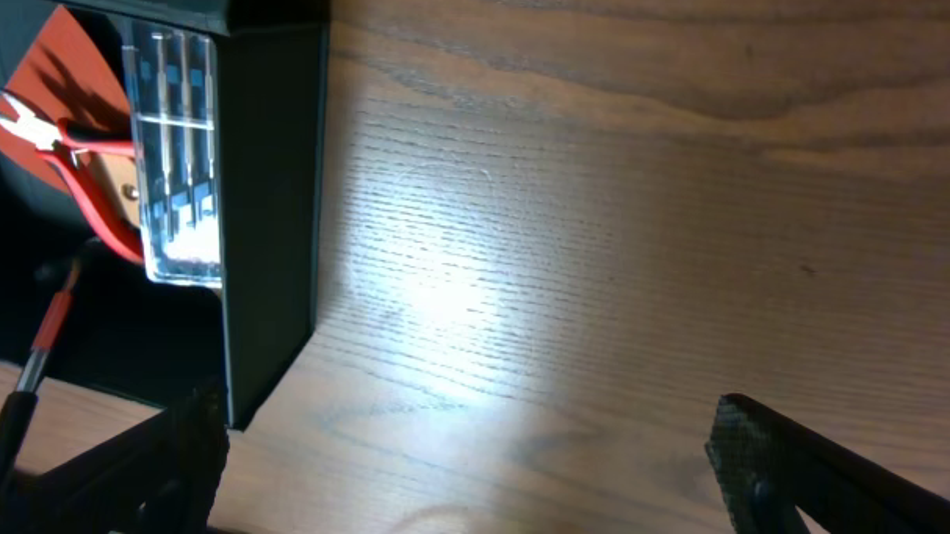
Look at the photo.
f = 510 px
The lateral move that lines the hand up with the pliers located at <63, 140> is 7.6 inches left.
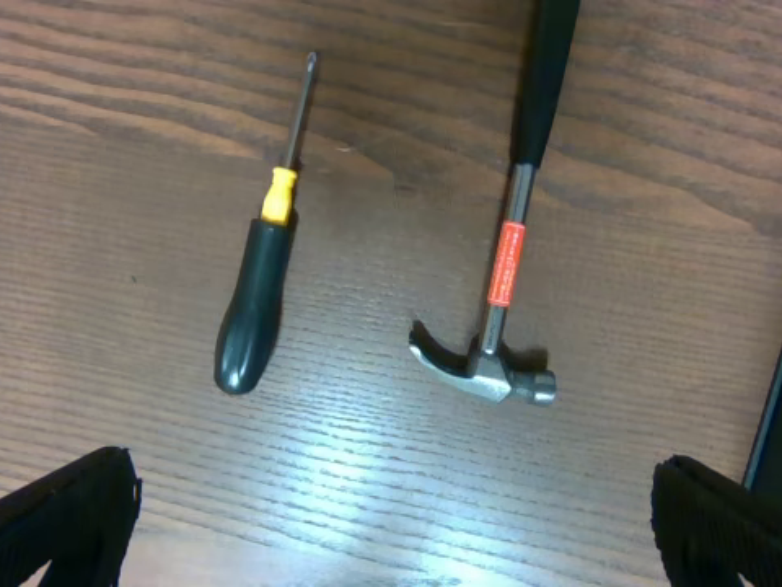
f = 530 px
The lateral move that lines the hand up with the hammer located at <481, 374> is 1.5 inches right.
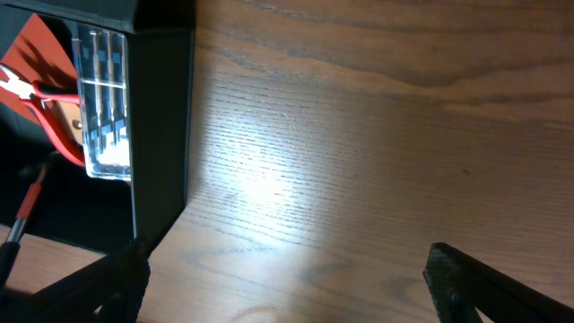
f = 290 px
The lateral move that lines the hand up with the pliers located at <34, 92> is 8.0 inches left.
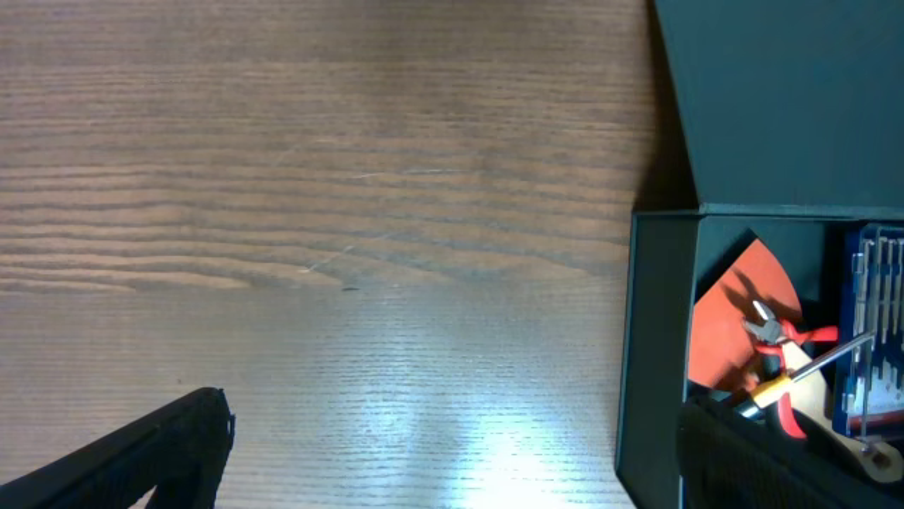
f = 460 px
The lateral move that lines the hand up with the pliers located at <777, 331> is 7.5 inches right.
